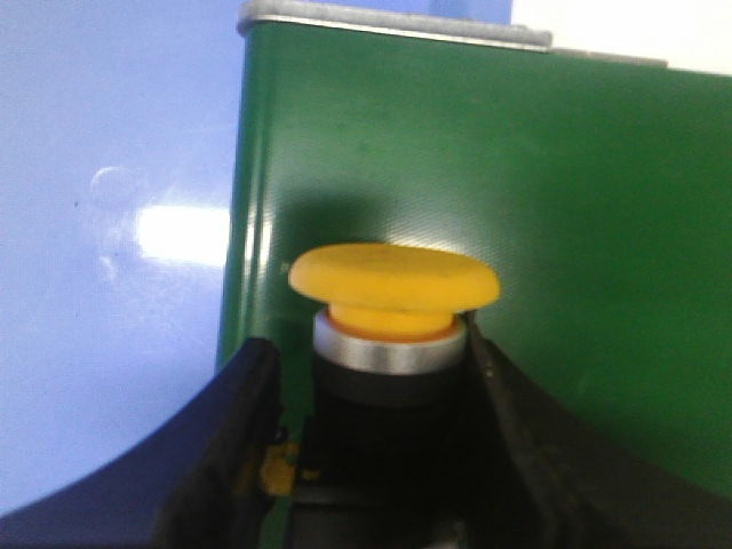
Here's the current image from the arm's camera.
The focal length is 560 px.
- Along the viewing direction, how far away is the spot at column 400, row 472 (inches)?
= 4.0
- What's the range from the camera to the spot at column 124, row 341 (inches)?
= 8.2
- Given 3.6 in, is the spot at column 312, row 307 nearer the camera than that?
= no
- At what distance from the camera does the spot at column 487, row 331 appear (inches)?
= 5.8
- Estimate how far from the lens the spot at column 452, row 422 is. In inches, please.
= 4.3
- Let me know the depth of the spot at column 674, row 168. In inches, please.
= 5.9
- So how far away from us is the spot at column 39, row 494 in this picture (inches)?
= 8.2
